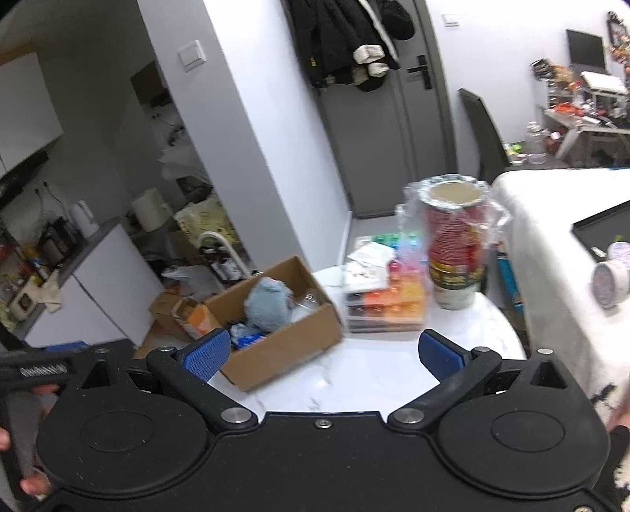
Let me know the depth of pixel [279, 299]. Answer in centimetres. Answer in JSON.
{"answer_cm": 49.7}
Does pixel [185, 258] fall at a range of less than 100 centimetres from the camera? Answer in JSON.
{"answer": false}
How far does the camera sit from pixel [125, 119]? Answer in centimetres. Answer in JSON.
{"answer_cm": 164.3}
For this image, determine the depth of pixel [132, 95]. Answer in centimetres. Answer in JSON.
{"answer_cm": 152.1}
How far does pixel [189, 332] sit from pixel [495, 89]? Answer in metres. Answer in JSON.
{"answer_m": 2.271}
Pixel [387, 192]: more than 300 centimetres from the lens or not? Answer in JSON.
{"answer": false}
